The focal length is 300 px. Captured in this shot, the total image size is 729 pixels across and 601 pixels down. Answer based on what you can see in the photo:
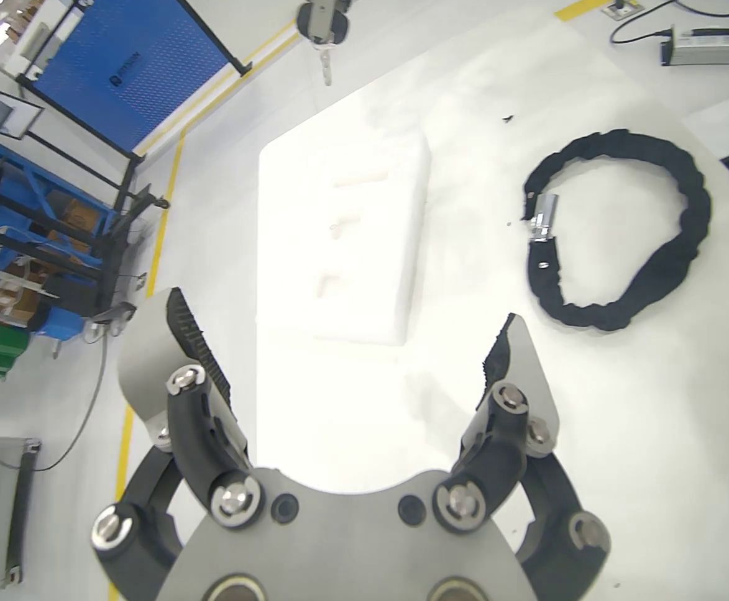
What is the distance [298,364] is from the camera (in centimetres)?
40.1

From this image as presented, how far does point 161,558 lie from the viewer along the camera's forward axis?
0.06 m

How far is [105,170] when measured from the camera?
2819mm

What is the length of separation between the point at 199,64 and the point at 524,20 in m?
3.17

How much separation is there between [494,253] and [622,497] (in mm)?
252

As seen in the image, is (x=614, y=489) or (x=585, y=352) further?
(x=585, y=352)

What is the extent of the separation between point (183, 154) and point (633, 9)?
10.356 feet

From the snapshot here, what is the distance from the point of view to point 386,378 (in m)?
0.34

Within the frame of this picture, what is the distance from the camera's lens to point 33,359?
8.544 feet

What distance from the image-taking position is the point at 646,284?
267 mm

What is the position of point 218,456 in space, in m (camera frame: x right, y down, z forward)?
(-0.035, 0.037, 0.068)

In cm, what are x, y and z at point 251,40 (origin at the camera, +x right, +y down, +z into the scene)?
(-101.0, -233.7, 250.4)

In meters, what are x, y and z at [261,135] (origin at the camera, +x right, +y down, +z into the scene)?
(-0.725, -1.168, 2.033)

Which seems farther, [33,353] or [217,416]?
[33,353]

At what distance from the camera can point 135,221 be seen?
2.52 m

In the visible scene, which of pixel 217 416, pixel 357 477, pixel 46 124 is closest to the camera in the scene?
pixel 217 416

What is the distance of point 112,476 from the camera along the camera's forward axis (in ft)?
4.74

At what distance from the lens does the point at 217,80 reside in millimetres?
2699

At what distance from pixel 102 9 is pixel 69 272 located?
2.08m

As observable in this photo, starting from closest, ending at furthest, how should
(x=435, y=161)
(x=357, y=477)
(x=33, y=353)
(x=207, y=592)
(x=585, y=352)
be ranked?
(x=207, y=592) → (x=585, y=352) → (x=357, y=477) → (x=435, y=161) → (x=33, y=353)

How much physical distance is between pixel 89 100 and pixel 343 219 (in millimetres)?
3747

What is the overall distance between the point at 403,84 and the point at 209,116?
9.512 feet

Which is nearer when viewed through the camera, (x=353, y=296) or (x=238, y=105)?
(x=353, y=296)
